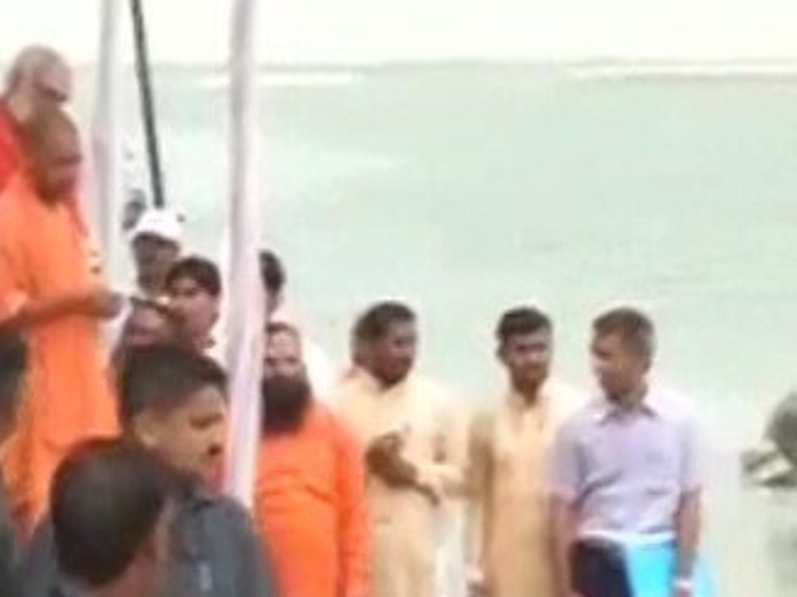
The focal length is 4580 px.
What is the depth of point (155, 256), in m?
14.047
